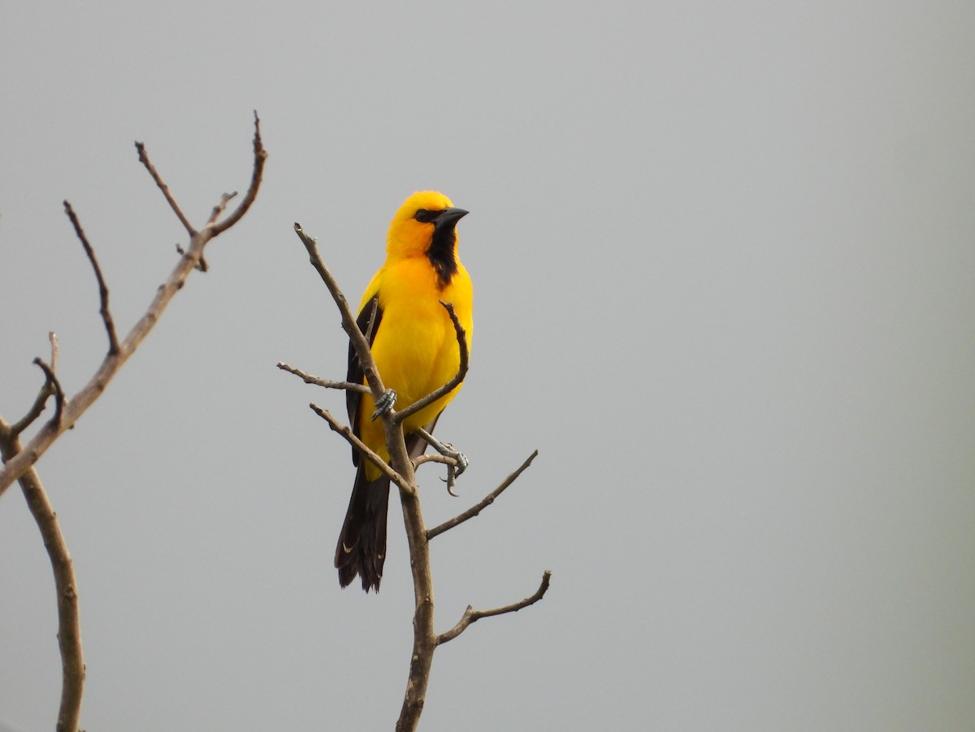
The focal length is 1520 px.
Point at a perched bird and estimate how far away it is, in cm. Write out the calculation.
Position in the image: (403, 360)
Opposite edges: (344, 586), (440, 193)
Apparent size = √((440 - 344)² + (586 - 193)²) = 405 px
Real size ≈ 19.0 cm
Distance from the camera = focal length × real size / apparent size = 1520 × 19.0 / 405 = 71.3 cm
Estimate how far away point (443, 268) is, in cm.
72.8
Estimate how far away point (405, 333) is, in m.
0.70
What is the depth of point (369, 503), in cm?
71.9
